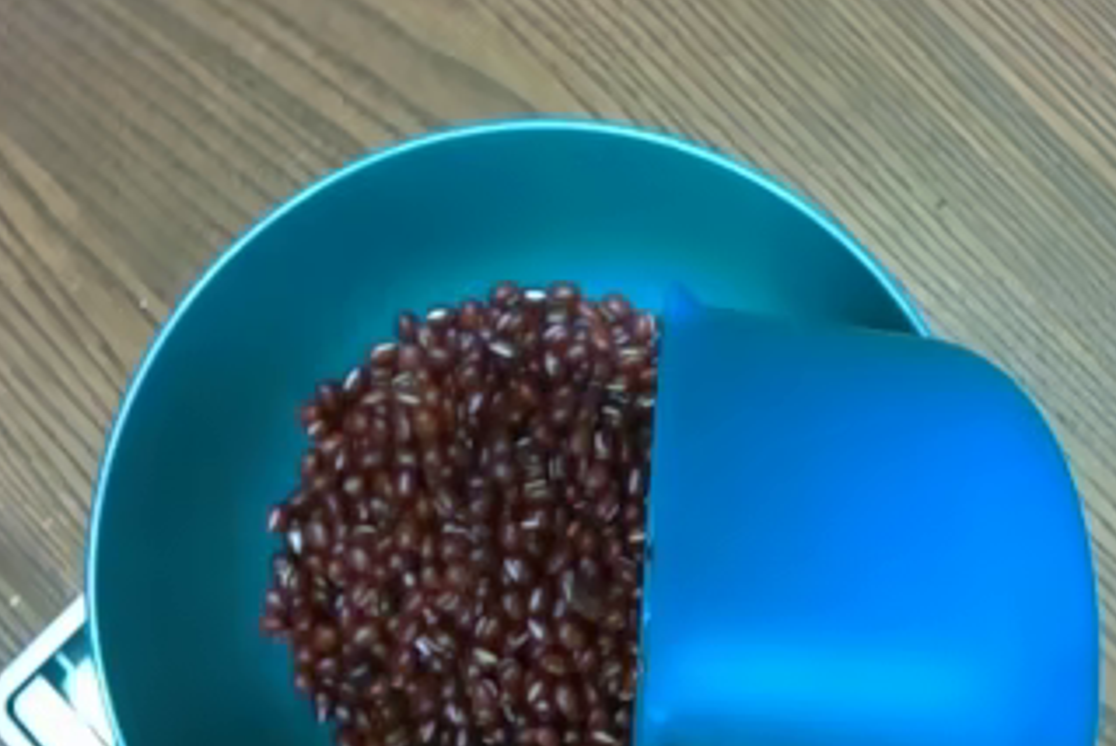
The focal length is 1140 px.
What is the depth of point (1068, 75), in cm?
32.0
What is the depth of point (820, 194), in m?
0.316
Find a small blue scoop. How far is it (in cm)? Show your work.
Location: (869, 677)
Endpoints: (644, 647), (1098, 674)
Size in the image = sqrt((1098 - 644)^2 + (674 - 647)^2) = 455 px
Physical size: about 4.1 cm
Distance from the camera = focal length * physical size / size in the image = 1140 * 4.1 / 455 = 10.3 cm
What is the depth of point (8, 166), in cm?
31.2
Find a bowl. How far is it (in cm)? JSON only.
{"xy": [533, 201], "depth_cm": 23.6}
